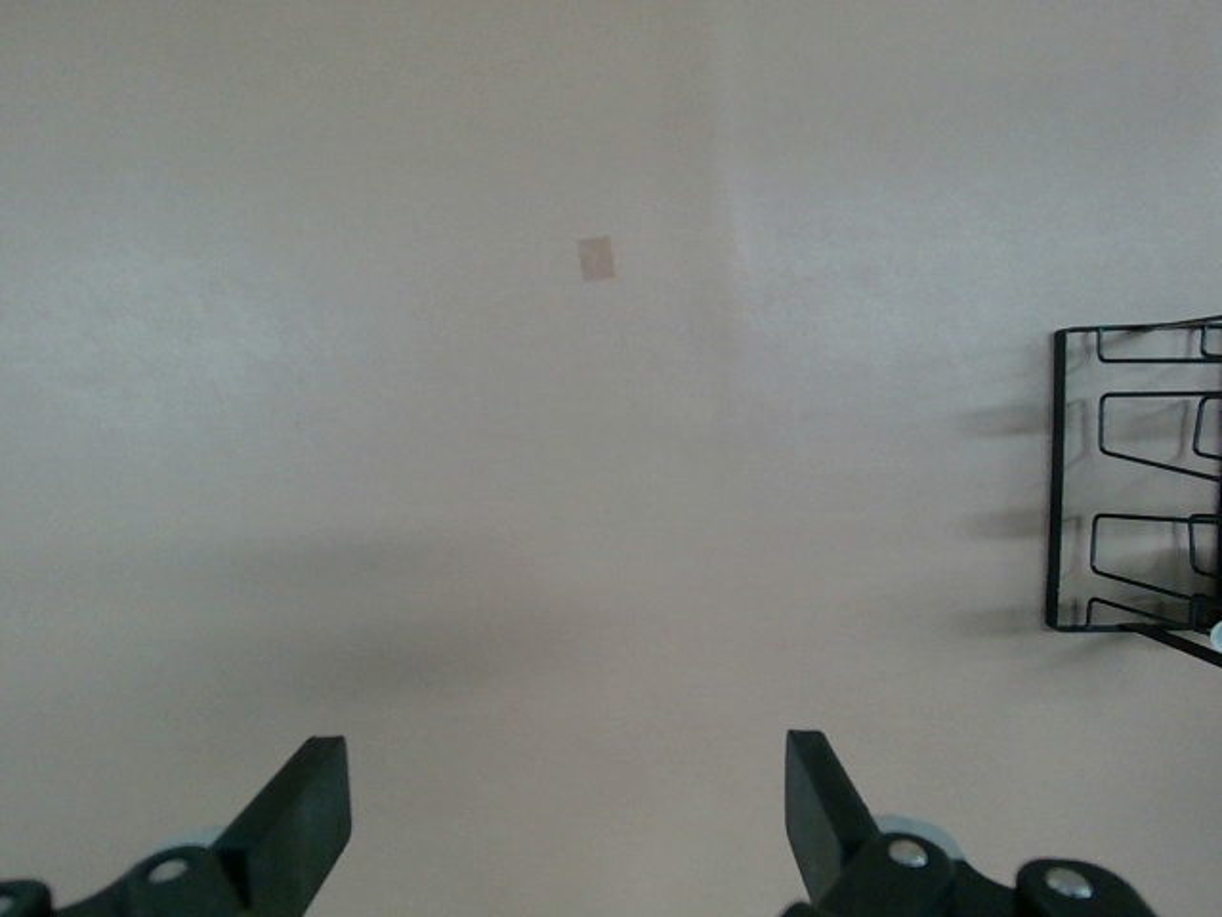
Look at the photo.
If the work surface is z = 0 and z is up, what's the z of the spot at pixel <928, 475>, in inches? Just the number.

0.0

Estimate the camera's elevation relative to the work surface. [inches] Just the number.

21.5

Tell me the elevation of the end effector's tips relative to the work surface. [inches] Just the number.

15.2

